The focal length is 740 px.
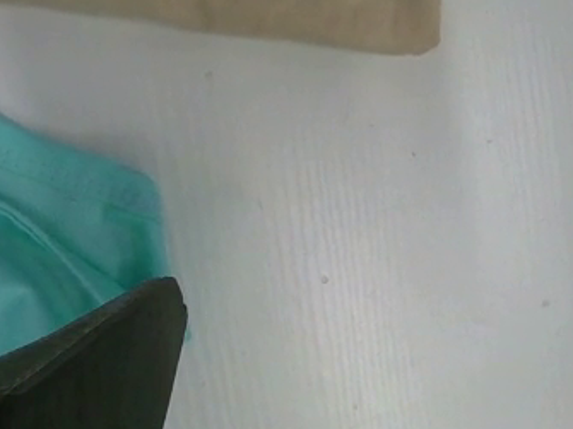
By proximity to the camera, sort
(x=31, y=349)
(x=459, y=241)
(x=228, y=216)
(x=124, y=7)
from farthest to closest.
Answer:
1. (x=459, y=241)
2. (x=228, y=216)
3. (x=124, y=7)
4. (x=31, y=349)

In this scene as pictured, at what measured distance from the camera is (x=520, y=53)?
11.49 inches

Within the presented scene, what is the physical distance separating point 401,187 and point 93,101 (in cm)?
11.5

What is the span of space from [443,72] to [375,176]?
50mm

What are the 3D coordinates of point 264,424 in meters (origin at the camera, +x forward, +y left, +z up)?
(0.282, 0.007, -0.078)

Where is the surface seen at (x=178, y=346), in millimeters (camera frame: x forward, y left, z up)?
(156, 21, -27)

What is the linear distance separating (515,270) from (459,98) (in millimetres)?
77

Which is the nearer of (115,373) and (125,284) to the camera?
(115,373)

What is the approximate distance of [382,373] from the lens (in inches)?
11.51

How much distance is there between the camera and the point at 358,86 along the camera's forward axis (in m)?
0.28

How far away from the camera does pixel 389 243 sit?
0.29 m

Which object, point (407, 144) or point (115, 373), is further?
point (407, 144)

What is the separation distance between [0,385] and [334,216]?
192mm

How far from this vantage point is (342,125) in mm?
276

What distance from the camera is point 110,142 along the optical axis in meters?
0.26

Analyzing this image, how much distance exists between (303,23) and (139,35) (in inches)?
2.15

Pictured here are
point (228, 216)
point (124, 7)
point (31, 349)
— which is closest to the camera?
point (31, 349)

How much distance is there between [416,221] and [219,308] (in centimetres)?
8.2

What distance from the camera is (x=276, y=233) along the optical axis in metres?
0.28

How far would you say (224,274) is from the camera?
27.2 cm

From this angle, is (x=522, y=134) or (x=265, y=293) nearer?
(x=265, y=293)

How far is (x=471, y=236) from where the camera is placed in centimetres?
29.6

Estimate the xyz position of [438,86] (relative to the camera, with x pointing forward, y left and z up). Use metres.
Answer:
(0.284, -0.060, 0.051)
